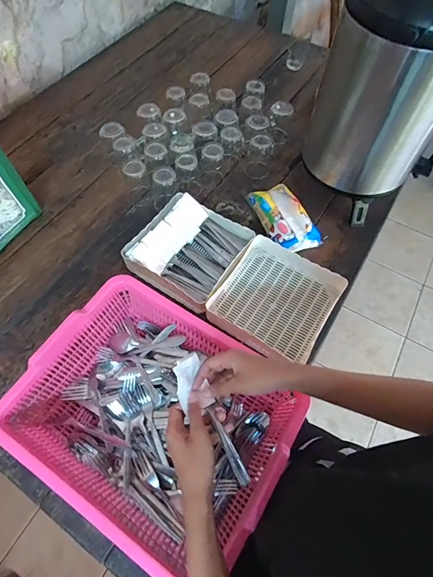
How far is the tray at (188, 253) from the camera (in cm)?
72.4
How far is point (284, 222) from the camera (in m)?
0.746
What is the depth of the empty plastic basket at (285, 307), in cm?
67.2
